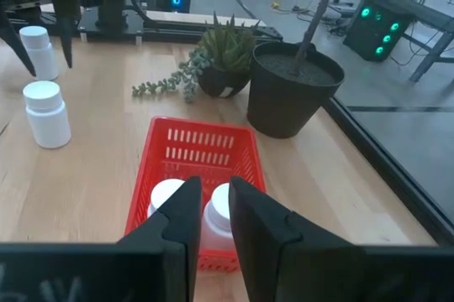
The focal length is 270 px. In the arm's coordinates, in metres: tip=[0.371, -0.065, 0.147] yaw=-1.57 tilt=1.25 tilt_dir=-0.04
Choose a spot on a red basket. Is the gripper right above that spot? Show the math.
Red basket: at (207, 150)
Spot straight below the gripper: below the picture
Offset right in the picture ≈ 0.025 m
Offset up in the picture ≈ 0.175 m
Picture right, in the arm's axes = (cos(yaw), sin(yaw)) = (cos(-1.57), sin(-1.57)) = (0.001, -1.000)
Picture up, in the arm's axes = (-sin(yaw), cos(yaw)) = (1.000, 0.001)
Move = offset right * picture right + offset up * picture up = 0.025 * (0.001, -1.000) + 0.175 * (1.000, 0.001) = (0.175, -0.025) m
Target = tip + move = (0.371, -0.065) + (0.175, -0.025) = (0.546, -0.090) m
Length of the move = sqrt(0.175^2 + (-0.025)^2) = 0.177 m
Lined up (within 0.02 m)? 0.177 >= 0.02, so no
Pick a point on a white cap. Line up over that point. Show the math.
White cap: at (34, 37)
Spot straight below the gripper: below the picture
Offset right in the picture ≈ -0.222 m
Offset up in the picture ≈ 0.320 m
Picture right, in the arm's axes = (cos(yaw), sin(yaw)) = (cos(-1.57), sin(-1.57)) = (0.001, -1.000)
Picture up, in the arm's axes = (-sin(yaw), cos(yaw)) = (1.000, 0.001)
Move = offset right * picture right + offset up * picture up = -0.222 * (0.001, -1.000) + 0.320 * (1.000, 0.001) = (0.320, 0.222) m
Target = tip + move = (0.371, -0.065) + (0.320, 0.222) = (0.691, 0.157) m
Length of the move = sqrt(0.320^2 + 0.222^2) = 0.389 m
Lined up before the move (within 0.02 m)? 0.389 >= 0.02, so no
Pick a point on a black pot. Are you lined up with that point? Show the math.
Black pot: at (285, 100)
Spot straight below the gripper: below the picture
Offset right in the picture ≈ 0.119 m
Offset up in the picture ≈ 0.231 m
Picture right, in the arm's axes = (cos(yaw), sin(yaw)) = (cos(-1.57), sin(-1.57)) = (0.001, -1.000)
Picture up, in the arm's axes = (-sin(yaw), cos(yaw)) = (1.000, 0.001)
Move = offset right * picture right + offset up * picture up = 0.119 * (0.001, -1.000) + 0.231 * (1.000, 0.001) = (0.231, -0.119) m
Target = tip + move = (0.371, -0.065) + (0.231, -0.119) = (0.602, -0.184) m
Length of the move = sqrt(0.231^2 + (-0.119)^2) = 0.260 m
Lined up (within 0.02 m)? 0.260 >= 0.02, so no
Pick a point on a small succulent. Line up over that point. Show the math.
Small succulent: at (224, 49)
Spot straight below the gripper: below the picture
Offset right in the picture ≈ 0.044 m
Offset up in the picture ≈ 0.315 m
Picture right, in the arm's axes = (cos(yaw), sin(yaw)) = (cos(-1.57), sin(-1.57)) = (0.001, -1.000)
Picture up, in the arm's axes = (-sin(yaw), cos(yaw)) = (1.000, 0.001)
Move = offset right * picture right + offset up * picture up = 0.044 * (0.001, -1.000) + 0.315 * (1.000, 0.001) = (0.315, -0.044) m
Target = tip + move = (0.371, -0.065) + (0.315, -0.044) = (0.686, -0.109) m
Length of the move = sqrt(0.315^2 + (-0.044)^2) = 0.318 m
Lined up before the move (within 0.02 m)? 0.318 >= 0.02, so no
